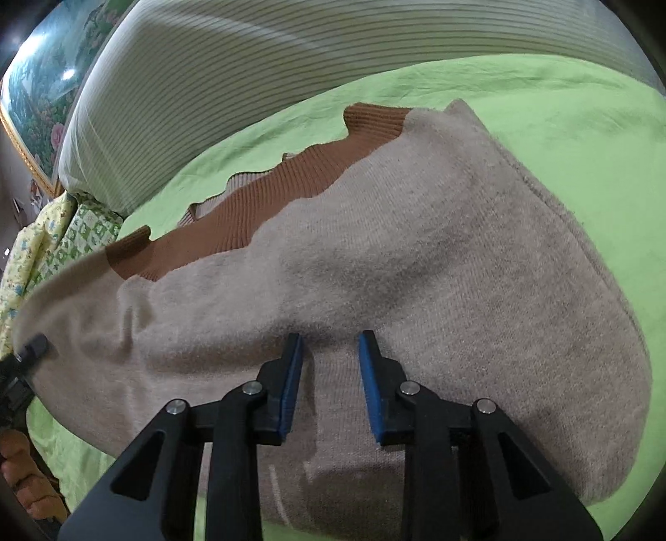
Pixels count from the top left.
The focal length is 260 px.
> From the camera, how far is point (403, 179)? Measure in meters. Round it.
approx. 0.13 m
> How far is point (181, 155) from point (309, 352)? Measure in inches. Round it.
approx. 16 in
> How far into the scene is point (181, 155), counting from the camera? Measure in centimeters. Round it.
approx. 34 cm
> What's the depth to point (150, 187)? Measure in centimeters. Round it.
approx. 40 cm
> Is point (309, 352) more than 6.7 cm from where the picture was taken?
yes
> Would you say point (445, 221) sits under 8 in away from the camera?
yes
